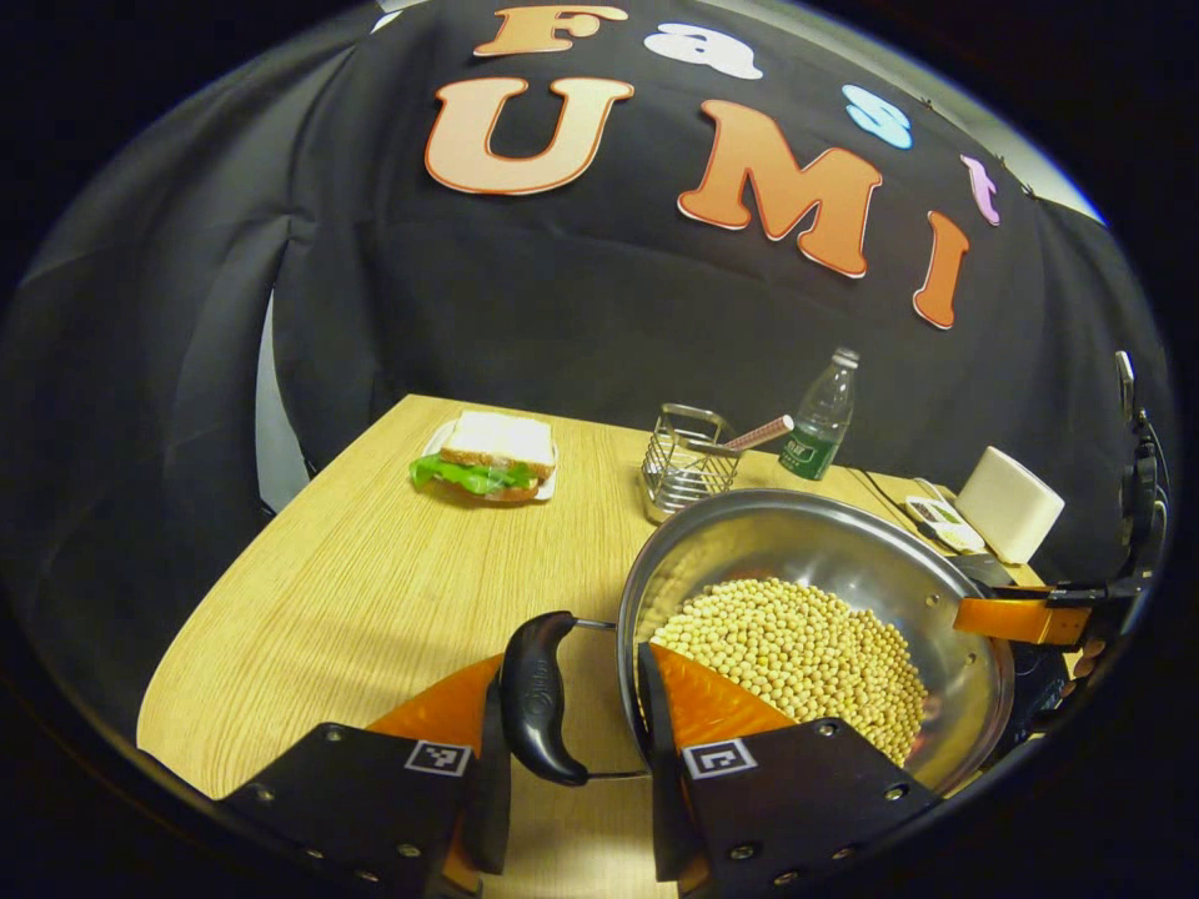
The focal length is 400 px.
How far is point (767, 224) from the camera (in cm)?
46.7
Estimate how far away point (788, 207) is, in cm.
44.3
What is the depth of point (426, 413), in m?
0.490
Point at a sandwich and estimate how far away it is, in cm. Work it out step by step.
Position in the image: (493, 460)
Opposite edges: (441, 446), (554, 467)
Apparent size = √((554 - 441)² + (467 - 446)²) = 115 px
Actual size ≈ 10.1 cm
Distance from the camera = focal length × actual size / apparent size = 400 × 10.1 / 115 = 35.1 cm
